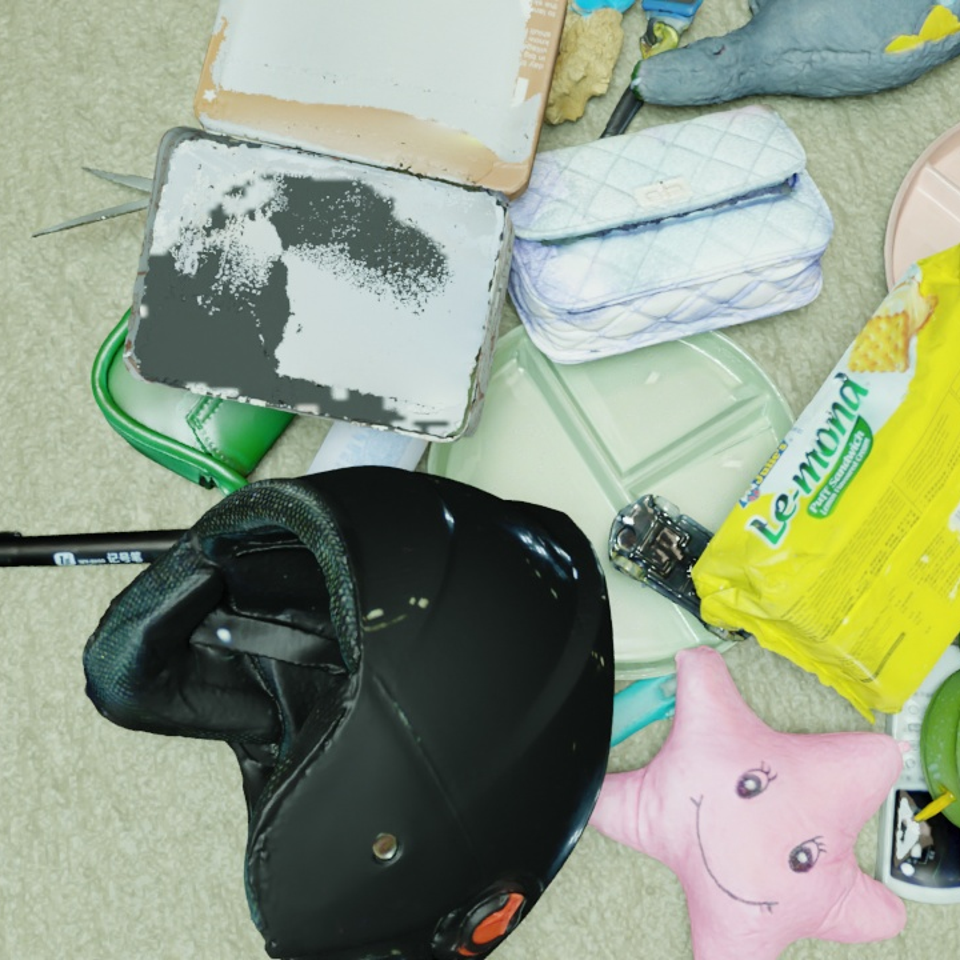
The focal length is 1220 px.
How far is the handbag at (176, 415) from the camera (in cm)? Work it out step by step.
Endpoints: (93, 361), (262, 460)
Real size: about 11.3 cm
Apparent size = sqrt((262 - 93)^2 + (460 - 361)^2) = 196 px
Distance = focal length * real size / apparent size = 1220 * 11.3 / 196 = 70.3 cm
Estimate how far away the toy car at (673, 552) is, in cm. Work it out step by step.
Endpoints: (608, 543), (747, 635)
Real size: about 9.5 cm
Apparent size = sqrt((747 - 608)^2 + (635 - 543)^2) = 167 px
Distance = focal length * real size / apparent size = 1220 * 9.5 / 167 = 69.4 cm
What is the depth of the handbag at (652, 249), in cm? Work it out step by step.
Endpoints: (509, 283), (830, 209)
Real size: about 19.6 cm
Apparent size = sqrt((830 - 509)^2 + (283 - 209)^2) = 329 px
Distance = focal length * real size / apparent size = 1220 * 19.6 / 329 = 72.7 cm
